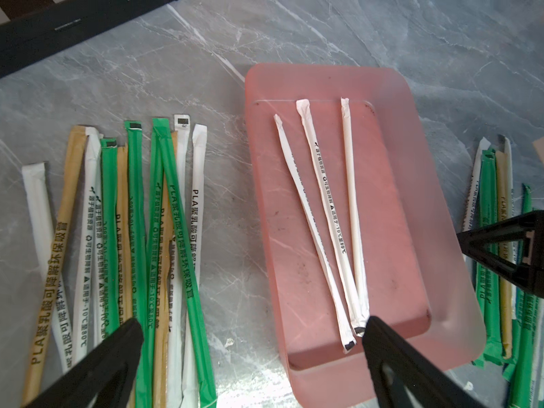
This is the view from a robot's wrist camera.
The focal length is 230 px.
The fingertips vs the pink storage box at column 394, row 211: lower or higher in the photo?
Lower.
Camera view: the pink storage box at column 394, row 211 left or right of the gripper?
Right.
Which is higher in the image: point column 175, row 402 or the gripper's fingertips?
The gripper's fingertips.
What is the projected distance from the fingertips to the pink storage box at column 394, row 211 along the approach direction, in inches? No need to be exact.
6 in.
